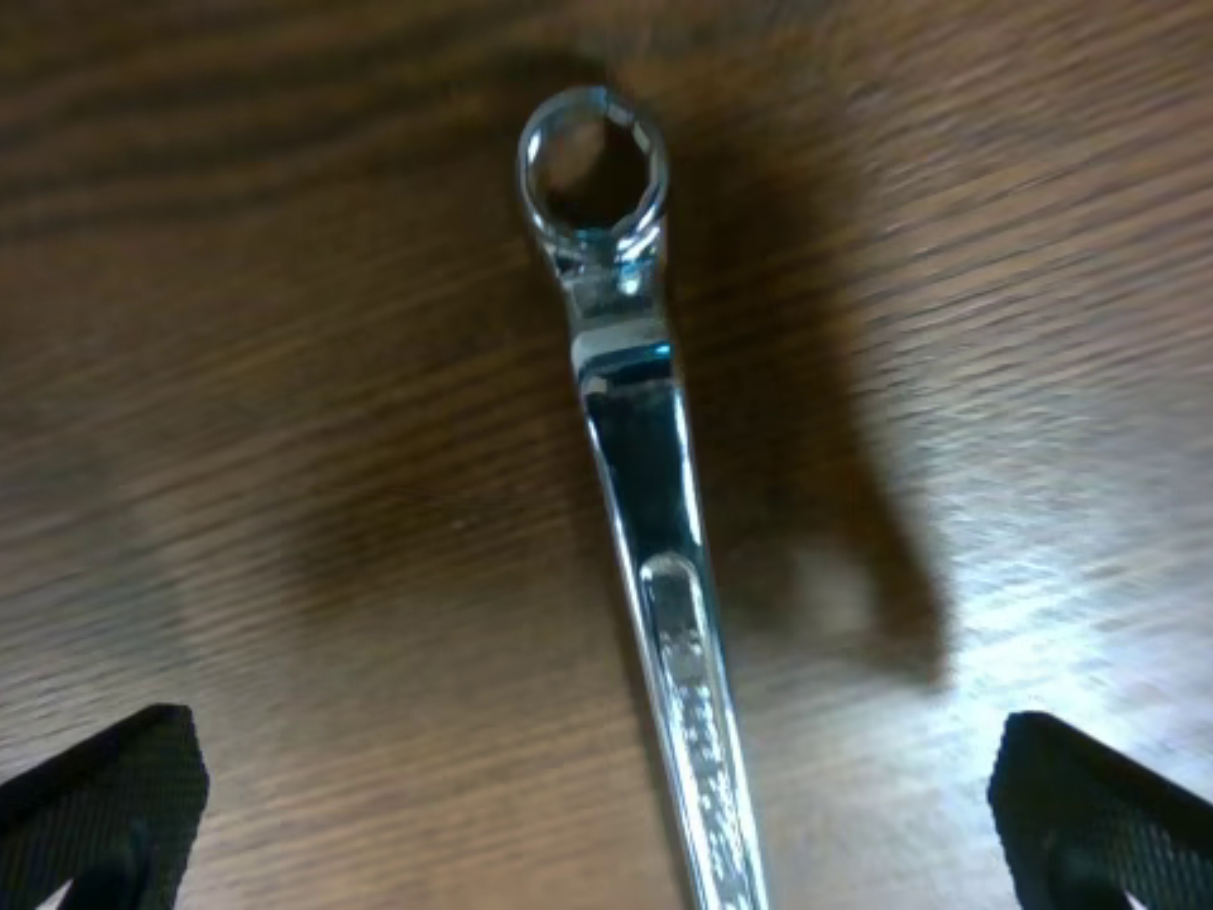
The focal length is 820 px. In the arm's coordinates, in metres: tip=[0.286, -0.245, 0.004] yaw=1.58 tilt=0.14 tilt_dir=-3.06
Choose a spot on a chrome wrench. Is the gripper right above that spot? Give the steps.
Chrome wrench: at (643, 509)
Going straight down, the gripper lands at: (597, 681)
Offset right in the image ≈ 0.005 m
Offset up in the image ≈ 0.026 m
Image right, in the arm's axes = (cos(yaw), sin(yaw)) = (cos(1.58), sin(1.58)) = (-0.009, 1.000)
Image up, in the arm's axes = (-sin(yaw), cos(yaw)) = (-1.000, -0.009)
Move = offset right × image right + offset up × image up = 0.005 × (-0.009, 1.000) + 0.026 × (-1.000, -0.009) = (-0.026, 0.005) m
New position = tip + move = (0.286, -0.245) + (-0.026, 0.005) = (0.260, -0.240) m
Distance to move = √((-0.026)² + 0.005²) = 0.026 m
Lined up (within 0.02 m)? 0.026 ≥ 0.02, so no
